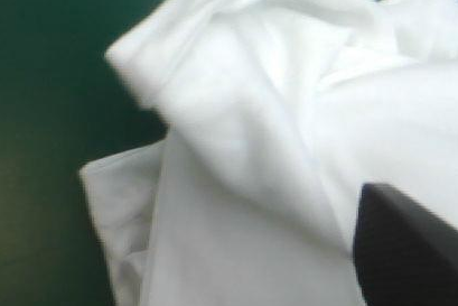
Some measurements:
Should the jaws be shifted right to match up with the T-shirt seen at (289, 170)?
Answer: yes
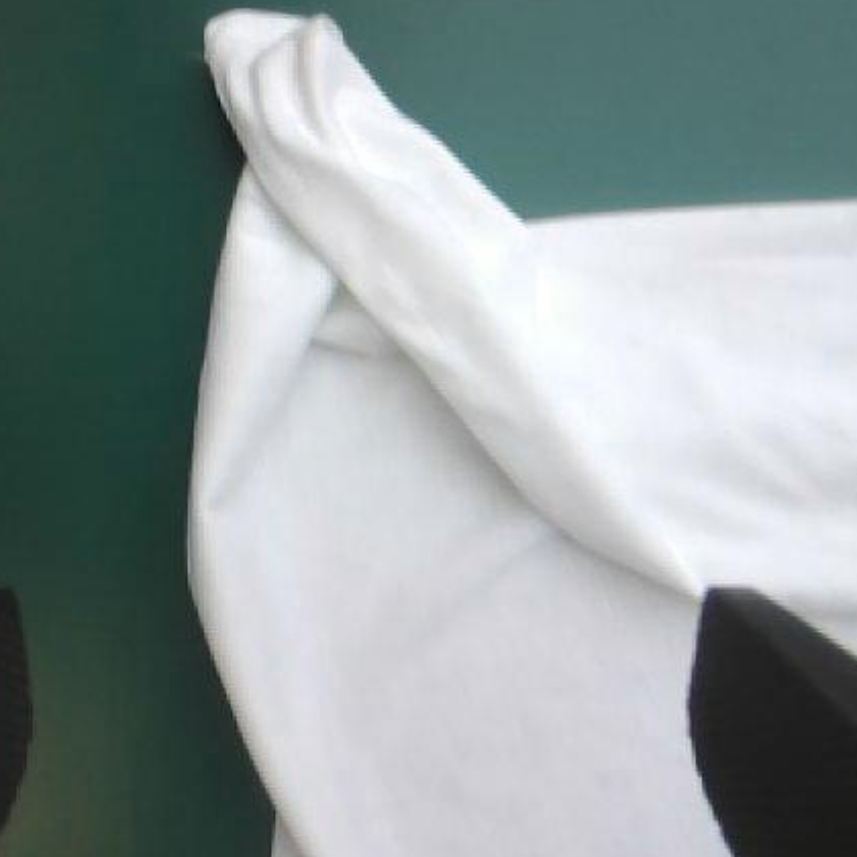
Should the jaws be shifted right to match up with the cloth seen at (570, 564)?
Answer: yes
